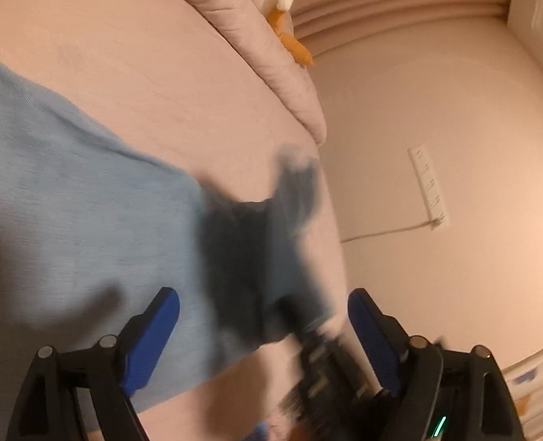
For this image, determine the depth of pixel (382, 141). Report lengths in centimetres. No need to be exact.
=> Close to 123 cm.
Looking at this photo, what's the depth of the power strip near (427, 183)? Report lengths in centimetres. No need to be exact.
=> Maybe 109 cm.
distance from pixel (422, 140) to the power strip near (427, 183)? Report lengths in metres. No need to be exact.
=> I'd say 0.24 m.
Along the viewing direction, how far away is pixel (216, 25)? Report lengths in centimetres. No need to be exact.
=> Maybe 38 cm.
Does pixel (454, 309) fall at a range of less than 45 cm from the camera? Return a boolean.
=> False
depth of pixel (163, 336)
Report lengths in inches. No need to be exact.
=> Roughly 4 in.
